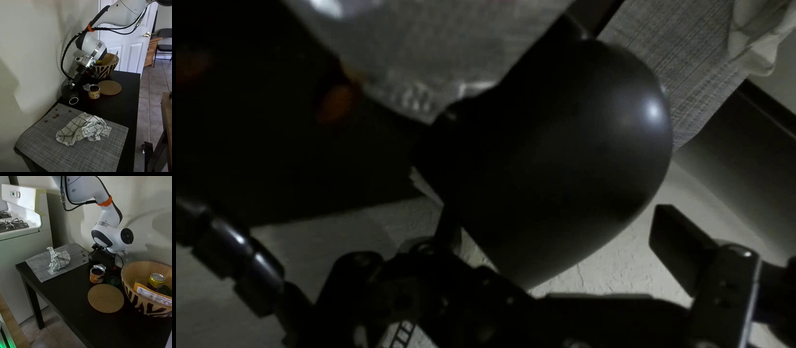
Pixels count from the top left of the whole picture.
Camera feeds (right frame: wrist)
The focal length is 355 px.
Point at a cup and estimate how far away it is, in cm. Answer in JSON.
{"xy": [564, 145], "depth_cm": 12.7}
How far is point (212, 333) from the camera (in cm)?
15.3
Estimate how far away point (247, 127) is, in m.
0.14
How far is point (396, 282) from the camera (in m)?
0.11
